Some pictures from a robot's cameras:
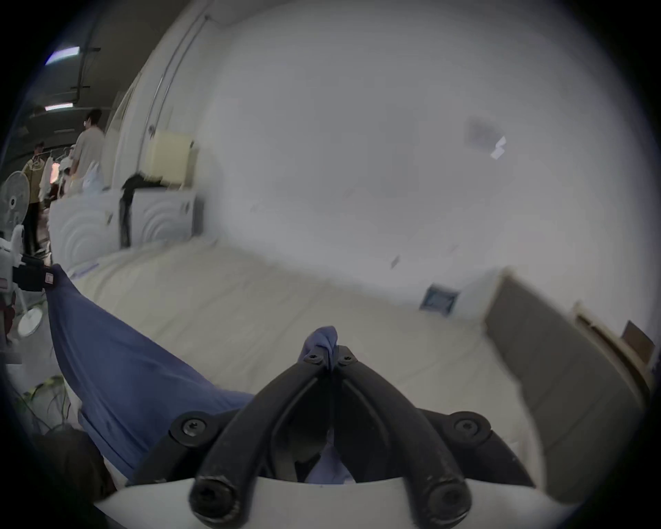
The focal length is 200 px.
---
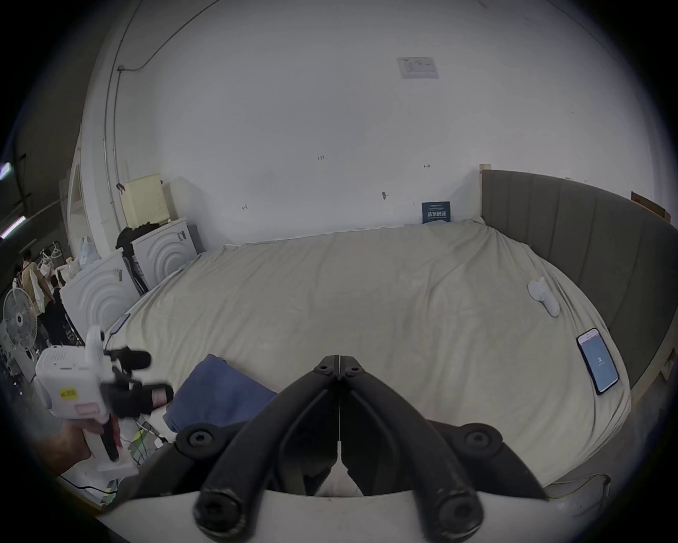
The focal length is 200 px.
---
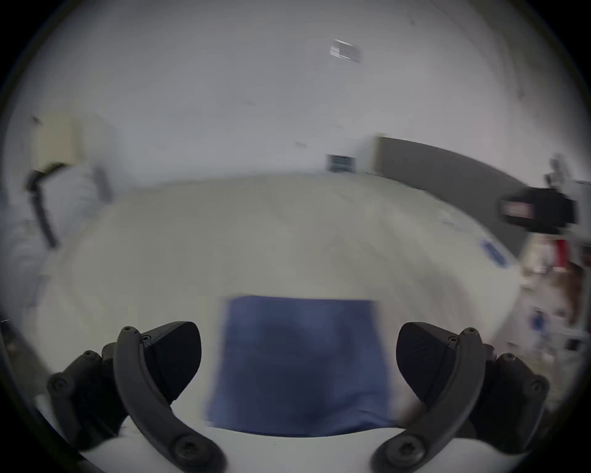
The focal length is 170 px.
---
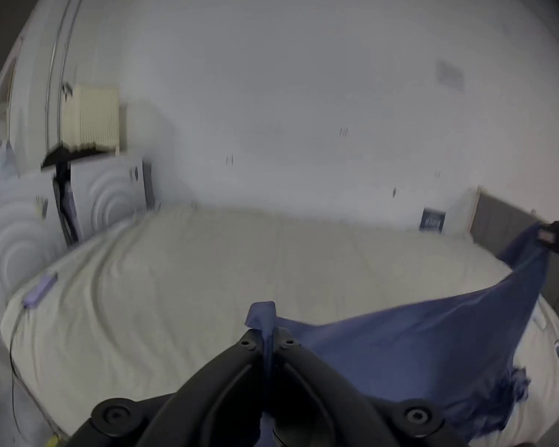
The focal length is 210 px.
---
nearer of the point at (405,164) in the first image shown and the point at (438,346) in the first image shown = point at (438,346) in the first image shown
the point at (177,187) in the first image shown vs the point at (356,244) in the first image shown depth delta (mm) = 268
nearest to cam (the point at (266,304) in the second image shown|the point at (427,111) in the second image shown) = point at (266,304) in the second image shown
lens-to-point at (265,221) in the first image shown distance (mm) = 1236
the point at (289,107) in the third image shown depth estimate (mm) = 940
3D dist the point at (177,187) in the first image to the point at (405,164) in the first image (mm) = 1825
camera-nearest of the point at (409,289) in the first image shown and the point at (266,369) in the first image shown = point at (266,369) in the first image shown
